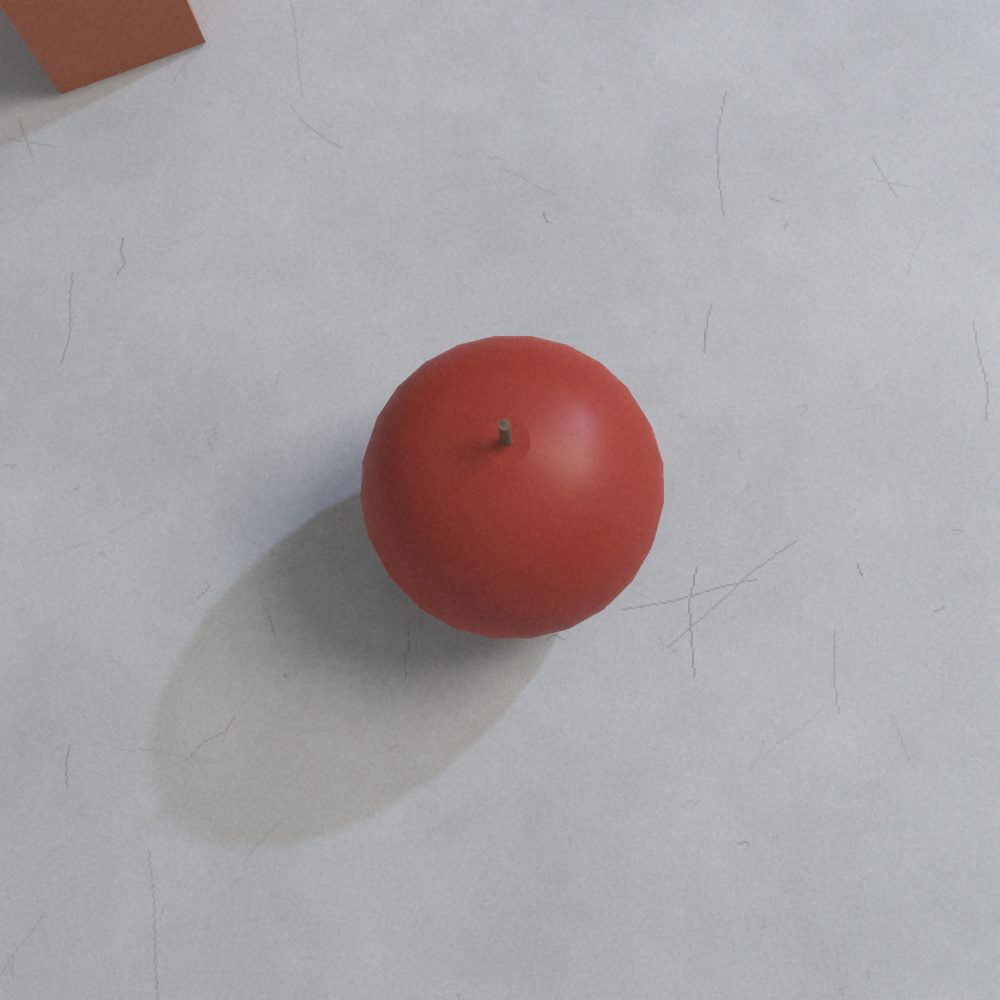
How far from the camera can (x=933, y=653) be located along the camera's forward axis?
27.7 cm

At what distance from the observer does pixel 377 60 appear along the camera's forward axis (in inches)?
13.14

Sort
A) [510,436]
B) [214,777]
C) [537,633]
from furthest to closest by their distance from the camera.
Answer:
[214,777] > [537,633] > [510,436]

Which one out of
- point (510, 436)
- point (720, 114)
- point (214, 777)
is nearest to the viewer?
point (510, 436)

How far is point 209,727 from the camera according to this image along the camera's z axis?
28.0 centimetres

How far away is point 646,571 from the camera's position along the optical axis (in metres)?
0.286

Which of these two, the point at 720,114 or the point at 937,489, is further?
the point at 720,114

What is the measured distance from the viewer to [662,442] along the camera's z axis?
296 mm

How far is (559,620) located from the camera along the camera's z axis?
0.244 m

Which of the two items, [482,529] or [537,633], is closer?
[482,529]

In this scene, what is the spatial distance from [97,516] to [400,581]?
0.327 ft

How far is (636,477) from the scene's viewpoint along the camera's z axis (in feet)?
0.778

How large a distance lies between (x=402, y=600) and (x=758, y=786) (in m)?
0.100

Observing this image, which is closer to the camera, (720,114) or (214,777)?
(214,777)

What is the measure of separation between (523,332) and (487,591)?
0.099 m

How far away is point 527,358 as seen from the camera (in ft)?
0.787

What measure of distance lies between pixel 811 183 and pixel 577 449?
13.7 centimetres

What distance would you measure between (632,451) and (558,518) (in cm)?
2.4

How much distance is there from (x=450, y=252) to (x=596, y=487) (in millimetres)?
113

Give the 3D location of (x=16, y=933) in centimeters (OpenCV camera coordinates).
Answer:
(-11.7, 10.5, 26.8)

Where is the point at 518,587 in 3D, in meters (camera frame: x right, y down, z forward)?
(0.004, 0.018, 0.232)

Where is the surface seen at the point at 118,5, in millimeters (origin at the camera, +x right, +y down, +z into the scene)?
(-107, -139, 313)

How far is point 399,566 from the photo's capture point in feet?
0.796
